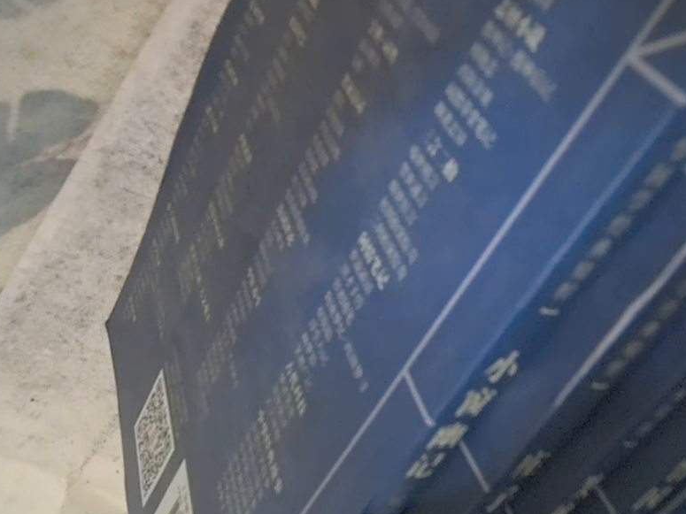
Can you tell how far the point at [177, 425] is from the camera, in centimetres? 14.1 cm
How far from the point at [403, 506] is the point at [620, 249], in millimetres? 46 mm
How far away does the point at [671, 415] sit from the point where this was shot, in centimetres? 7.8 cm
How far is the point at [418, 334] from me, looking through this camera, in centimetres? 8.3 cm
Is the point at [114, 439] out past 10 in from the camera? No
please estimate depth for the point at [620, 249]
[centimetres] 6.5 cm
